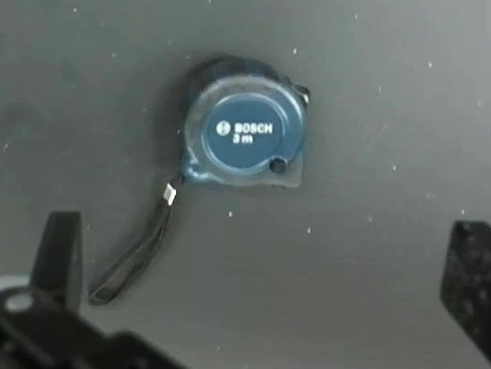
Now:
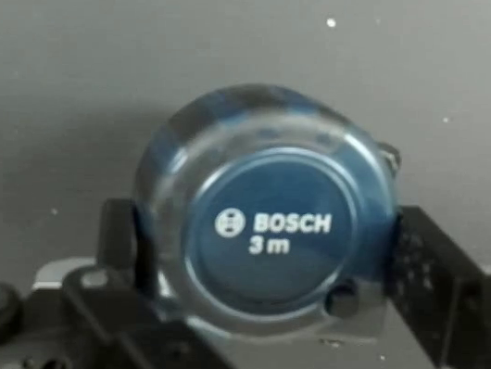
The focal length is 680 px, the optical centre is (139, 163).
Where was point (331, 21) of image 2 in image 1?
out of view
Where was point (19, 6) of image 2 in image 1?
out of view
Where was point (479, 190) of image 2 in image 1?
[368, 74]
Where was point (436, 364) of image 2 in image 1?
on the gripper
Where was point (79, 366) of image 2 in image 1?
on the gripper
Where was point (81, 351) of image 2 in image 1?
on the gripper
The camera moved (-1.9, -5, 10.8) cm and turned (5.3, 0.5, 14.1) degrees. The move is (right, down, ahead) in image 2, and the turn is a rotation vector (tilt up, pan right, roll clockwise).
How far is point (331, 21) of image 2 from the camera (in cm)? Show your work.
Match in image 1: out of view, so can't triangulate
Depth by eye ~ 22.5 cm
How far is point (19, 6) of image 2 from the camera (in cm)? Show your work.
Match in image 1: out of view, so can't triangulate
Depth by eye ~ 21.4 cm
